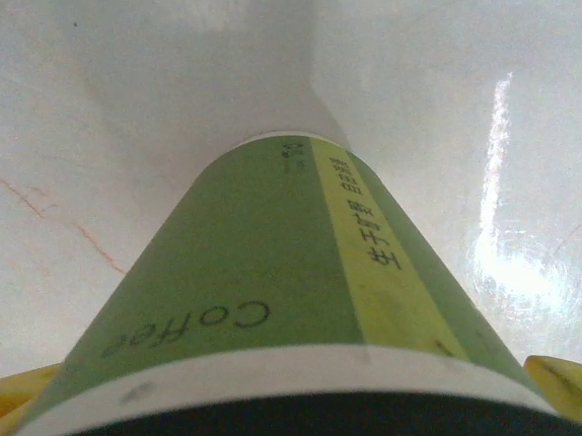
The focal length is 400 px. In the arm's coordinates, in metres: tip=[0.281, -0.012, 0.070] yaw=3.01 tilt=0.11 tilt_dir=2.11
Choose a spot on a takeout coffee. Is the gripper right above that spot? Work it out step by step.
Takeout coffee: at (255, 295)
Going straight down, the gripper lands at: (317, 243)
Error right in the image ≈ -0.012 m
Error up in the image ≈ 0.043 m (measured parallel to the ground, though from here the point appears below the landing spot)
Image right, in the arm's axes = (cos(yaw), sin(yaw)) = (cos(3.01), sin(3.01)) = (-0.991, 0.131)
Image up, in the arm's axes = (-sin(yaw), cos(yaw)) = (-0.131, -0.991)
Move = error right × image right + error up × image up = -0.012 × (-0.991, 0.131) + 0.043 × (-0.131, -0.991) = (0.006, -0.044) m
Goal = tip + move = (0.281, -0.012) + (0.006, -0.044) = (0.287, -0.056) m
Length of the move = √(0.006² + (-0.044)²) = 0.044 m
Lined up (within 0.02 m)? 0.044 ≥ 0.02, so no
